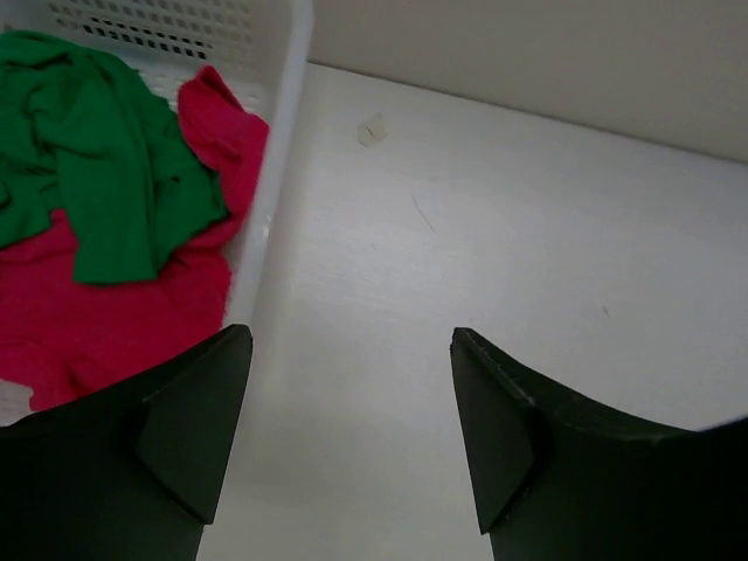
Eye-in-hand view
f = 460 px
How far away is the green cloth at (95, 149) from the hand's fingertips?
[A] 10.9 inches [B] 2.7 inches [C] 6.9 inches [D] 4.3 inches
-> A
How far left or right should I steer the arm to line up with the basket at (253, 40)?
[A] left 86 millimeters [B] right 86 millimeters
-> A
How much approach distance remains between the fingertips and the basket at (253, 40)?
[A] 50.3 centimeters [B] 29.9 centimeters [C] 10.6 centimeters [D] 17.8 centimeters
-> B
